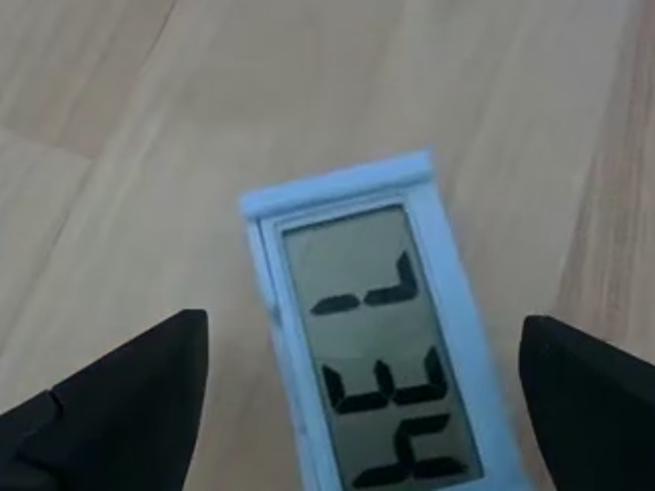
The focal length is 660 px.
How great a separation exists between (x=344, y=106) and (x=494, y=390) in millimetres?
64

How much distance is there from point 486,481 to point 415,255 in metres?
0.037

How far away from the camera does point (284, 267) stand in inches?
4.38

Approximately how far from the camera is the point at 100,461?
0.065 metres

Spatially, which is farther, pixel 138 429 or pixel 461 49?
pixel 461 49

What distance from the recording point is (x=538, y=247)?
12.8cm

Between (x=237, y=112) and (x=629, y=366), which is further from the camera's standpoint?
(x=237, y=112)

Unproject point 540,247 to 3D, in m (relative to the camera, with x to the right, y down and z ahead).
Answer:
(0.041, 0.000, 0.128)

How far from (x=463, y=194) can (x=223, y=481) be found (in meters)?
0.070

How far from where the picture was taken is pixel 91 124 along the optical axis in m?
0.134

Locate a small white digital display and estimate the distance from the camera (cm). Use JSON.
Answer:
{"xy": [397, 374], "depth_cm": 10.8}

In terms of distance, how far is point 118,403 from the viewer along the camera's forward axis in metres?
0.071

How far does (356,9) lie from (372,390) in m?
0.083

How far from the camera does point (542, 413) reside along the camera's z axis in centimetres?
9.9

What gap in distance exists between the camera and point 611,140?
13.4cm

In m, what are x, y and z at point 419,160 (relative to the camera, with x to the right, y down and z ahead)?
(0.016, -0.015, 0.115)

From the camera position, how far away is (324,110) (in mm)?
135

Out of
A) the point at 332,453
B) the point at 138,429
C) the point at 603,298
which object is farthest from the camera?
the point at 603,298
